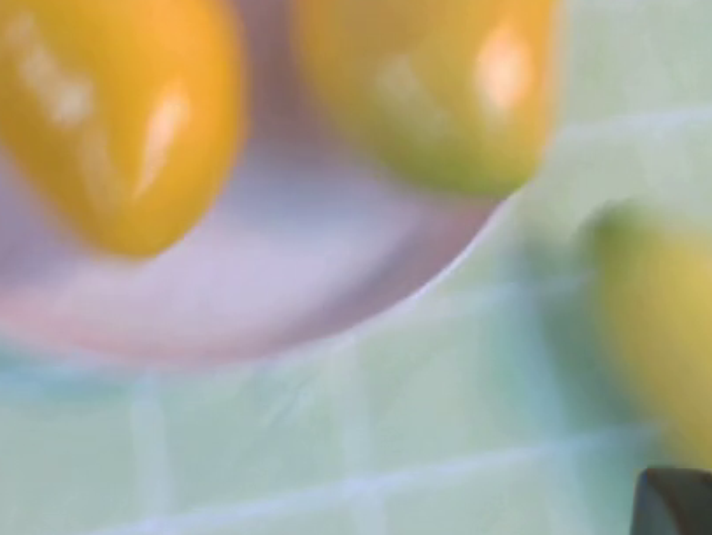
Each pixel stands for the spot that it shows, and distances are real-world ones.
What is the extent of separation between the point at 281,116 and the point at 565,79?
0.271ft

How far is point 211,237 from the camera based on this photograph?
27.3 cm

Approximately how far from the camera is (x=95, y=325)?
0.849 feet

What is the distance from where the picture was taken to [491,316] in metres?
0.279

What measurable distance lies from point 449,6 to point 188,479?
0.408 feet

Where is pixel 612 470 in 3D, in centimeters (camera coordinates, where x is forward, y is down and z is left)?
(26.8, 5.1, -6.5)

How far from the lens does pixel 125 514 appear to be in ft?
0.807

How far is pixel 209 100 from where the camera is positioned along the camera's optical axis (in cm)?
24.0

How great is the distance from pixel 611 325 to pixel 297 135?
9.5cm

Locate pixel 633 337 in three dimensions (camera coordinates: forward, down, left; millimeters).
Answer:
(266, 17, -69)

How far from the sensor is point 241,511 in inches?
9.86

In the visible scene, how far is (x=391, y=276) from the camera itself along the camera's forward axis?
0.887 feet

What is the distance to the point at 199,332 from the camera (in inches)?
10.30

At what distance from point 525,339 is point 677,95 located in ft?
0.291

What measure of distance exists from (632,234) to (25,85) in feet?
0.495

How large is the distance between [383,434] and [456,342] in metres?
0.032

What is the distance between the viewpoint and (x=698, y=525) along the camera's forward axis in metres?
0.097

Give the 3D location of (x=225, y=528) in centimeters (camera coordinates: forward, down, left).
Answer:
(24.8, 6.2, 3.1)
